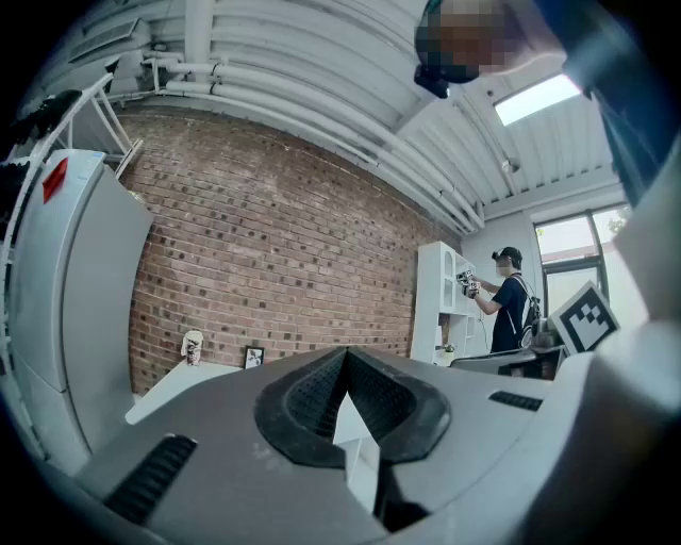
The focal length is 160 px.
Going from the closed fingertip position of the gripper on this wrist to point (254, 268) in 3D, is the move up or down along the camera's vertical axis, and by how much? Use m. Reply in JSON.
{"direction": "up", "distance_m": 0.065}

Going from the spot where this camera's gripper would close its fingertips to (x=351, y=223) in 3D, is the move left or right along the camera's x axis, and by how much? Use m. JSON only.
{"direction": "right", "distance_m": 0.049}

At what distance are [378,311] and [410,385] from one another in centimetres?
127.4

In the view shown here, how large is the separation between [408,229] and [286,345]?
1.520 meters

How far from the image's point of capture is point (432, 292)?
1.304 m

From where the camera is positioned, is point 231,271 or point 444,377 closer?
point 444,377

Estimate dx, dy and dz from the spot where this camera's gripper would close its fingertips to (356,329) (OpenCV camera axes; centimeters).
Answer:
(8.6, 39.0, 105.3)

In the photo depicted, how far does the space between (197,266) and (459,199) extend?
2362 mm

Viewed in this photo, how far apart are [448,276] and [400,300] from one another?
0.498 meters

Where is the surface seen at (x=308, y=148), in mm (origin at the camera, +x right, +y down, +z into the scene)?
(-306, -1028, 1142)

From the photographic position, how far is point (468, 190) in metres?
1.706

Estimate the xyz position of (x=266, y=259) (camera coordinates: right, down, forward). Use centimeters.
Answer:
(-47.6, -7.0, 92.2)

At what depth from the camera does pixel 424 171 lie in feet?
4.443

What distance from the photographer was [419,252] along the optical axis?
152.4cm

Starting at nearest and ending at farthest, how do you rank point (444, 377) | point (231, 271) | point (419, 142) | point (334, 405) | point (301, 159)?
point (444, 377) → point (334, 405) → point (231, 271) → point (301, 159) → point (419, 142)

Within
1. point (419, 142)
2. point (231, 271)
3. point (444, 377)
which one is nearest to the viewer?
point (444, 377)

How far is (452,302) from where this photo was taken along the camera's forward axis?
4.300 ft

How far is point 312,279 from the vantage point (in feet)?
3.442

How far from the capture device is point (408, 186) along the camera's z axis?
58.54 inches

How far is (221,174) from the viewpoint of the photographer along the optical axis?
0.814m

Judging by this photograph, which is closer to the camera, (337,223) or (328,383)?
(328,383)

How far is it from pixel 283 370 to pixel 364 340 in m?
1.226

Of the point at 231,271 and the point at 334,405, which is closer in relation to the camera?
the point at 334,405

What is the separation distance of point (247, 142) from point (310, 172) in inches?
21.70

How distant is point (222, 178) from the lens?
0.818 m

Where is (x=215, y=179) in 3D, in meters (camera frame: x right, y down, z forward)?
(-0.838, -0.595, 0.793)

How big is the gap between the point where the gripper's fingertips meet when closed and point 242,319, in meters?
0.951
